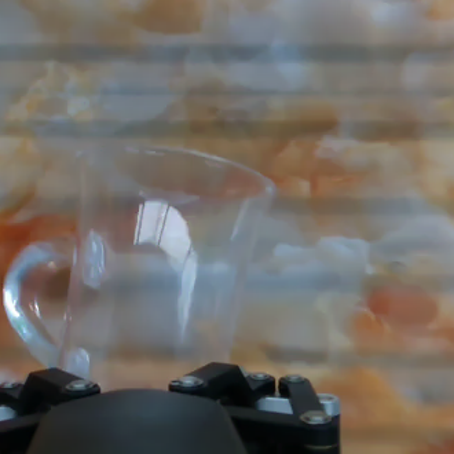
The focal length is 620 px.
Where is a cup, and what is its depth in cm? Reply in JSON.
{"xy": [175, 204], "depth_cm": 32.9}
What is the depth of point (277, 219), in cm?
32.8
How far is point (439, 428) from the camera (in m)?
0.329
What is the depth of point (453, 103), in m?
0.328
